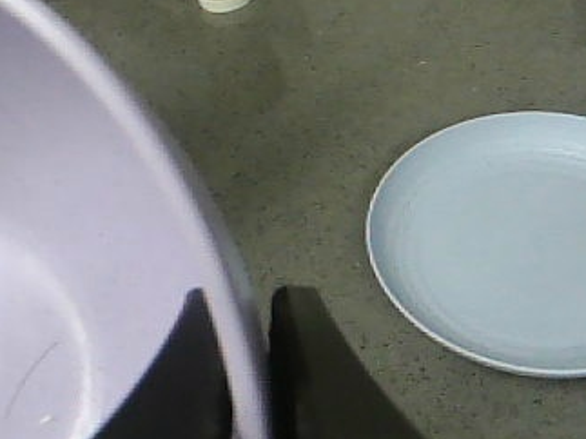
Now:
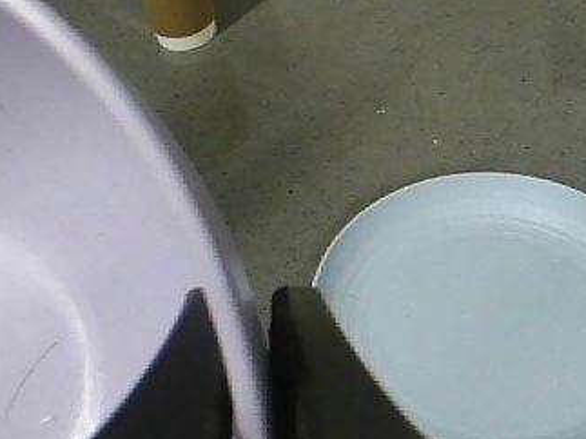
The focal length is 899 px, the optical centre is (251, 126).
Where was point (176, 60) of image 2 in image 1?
[218, 21]
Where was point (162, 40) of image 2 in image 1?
[203, 2]
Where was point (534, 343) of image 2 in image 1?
[578, 263]
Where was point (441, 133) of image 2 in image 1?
[479, 81]
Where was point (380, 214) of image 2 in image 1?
[427, 152]
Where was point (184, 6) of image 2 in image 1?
out of view
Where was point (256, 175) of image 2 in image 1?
[303, 122]
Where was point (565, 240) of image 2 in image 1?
out of view
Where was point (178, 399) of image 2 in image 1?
on the gripper
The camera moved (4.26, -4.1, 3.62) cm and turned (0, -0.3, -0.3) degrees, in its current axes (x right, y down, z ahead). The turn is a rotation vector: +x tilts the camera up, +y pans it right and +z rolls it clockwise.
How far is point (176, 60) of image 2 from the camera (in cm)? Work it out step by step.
In image 1: (218, 21)
Lens distortion: small
Without the rotation = (218, 21) rotated by (0, 0.3, 0.3) degrees = (223, 21)
Shift in x = 223 − 176 = 47 px
Pixels from centre = 223 − 251 = -28 px
Depth = (focal length × move right − pixels from centre × move ahead) / shift = (899 × 4.26 − (-28) × 3.62) / 47 = (3829.74 − (-101.36)) / 47 = 3931.1 / 47 = 83.6 cm
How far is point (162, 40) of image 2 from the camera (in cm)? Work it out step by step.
In image 1: (203, 2)
Lens distortion: small
Without the rotation = (203, 2) rotated by (0, 0.3, 0.3) degrees = (208, 2)
Shift in x = 208 − 162 = 46 px
Pixels from centre = 208 − 251 = -43 px
Depth = (focal length × move right − pixels from centre × move ahead) / shift = (899 × 4.26 − (-43) × 3.62) / 46 = (3829.74 − (-155.66)) / 46 = 3985.4 / 46 = 86.6 cm
